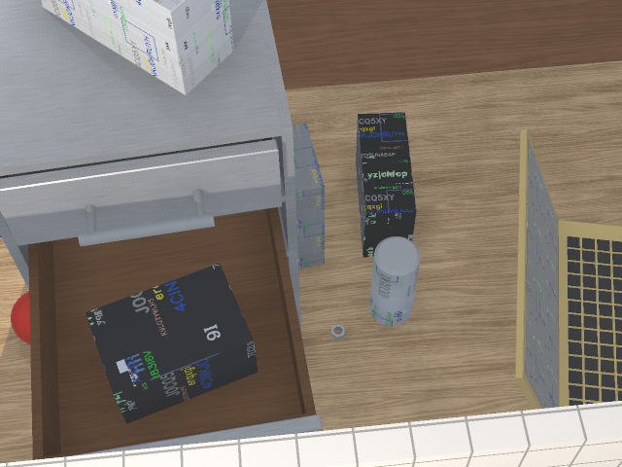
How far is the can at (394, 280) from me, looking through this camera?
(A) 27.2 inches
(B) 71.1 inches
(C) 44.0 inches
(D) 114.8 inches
C
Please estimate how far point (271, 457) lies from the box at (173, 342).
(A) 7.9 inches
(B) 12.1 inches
B
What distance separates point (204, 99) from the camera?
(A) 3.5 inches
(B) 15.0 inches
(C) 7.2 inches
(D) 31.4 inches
D
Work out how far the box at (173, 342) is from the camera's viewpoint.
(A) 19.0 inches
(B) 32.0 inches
B
